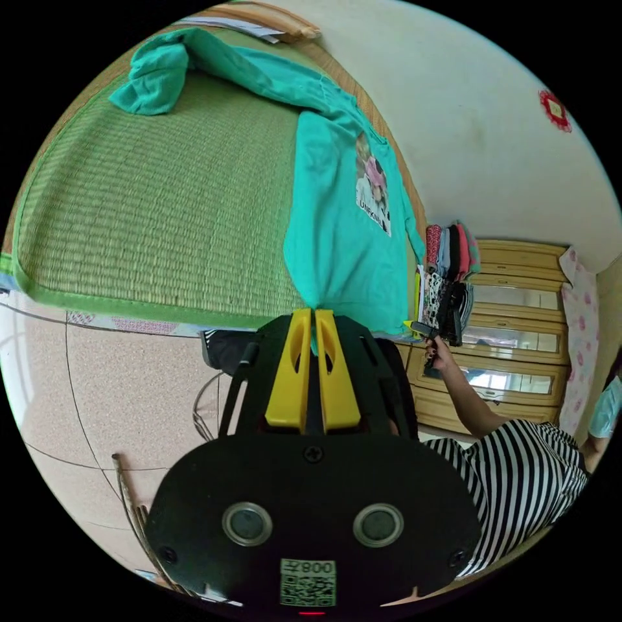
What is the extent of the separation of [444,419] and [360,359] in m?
2.155

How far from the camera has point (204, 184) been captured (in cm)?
11.3

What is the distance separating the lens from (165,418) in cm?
47.1

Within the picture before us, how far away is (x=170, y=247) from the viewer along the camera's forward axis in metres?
0.103

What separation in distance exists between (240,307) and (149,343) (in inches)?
21.47

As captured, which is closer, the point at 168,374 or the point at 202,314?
the point at 202,314

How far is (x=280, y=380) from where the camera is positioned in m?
0.075

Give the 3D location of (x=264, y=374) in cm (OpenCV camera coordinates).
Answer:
(-2.2, 2.5, 7.7)

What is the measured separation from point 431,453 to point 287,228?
0.700 ft

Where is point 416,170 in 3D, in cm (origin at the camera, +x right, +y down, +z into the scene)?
(61.2, -86.9, 76.3)

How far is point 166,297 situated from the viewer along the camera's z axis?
105 mm

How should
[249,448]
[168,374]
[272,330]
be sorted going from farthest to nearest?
[168,374], [272,330], [249,448]

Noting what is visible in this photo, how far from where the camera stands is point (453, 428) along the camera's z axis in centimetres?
131.8

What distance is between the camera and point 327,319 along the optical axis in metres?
0.112

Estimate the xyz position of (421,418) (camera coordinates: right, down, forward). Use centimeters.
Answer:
(117.1, 110.0, 158.3)

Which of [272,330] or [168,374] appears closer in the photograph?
[272,330]

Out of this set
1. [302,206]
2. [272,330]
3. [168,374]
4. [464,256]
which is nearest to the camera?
[272,330]

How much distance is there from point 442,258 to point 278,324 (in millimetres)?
1291

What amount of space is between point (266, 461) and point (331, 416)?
0.029m

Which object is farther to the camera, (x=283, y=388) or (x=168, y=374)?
(x=168, y=374)

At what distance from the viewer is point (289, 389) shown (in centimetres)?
7.2

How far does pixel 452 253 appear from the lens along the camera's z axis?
0.945m

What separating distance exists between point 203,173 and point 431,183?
132.8cm
